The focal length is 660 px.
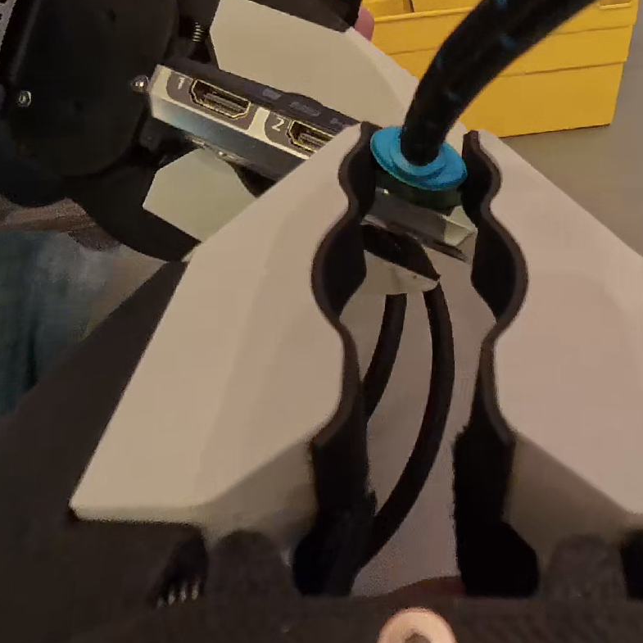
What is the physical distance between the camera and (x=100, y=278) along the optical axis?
0.45 meters

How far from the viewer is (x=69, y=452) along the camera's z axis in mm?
76

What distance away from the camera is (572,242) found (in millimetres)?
94

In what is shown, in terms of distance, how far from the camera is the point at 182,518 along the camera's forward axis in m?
0.07

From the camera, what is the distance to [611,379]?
0.07m

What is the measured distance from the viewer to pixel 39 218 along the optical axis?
1.81 meters

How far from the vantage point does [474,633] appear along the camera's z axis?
2.16 inches

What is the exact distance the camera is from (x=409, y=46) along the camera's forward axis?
15.43 inches
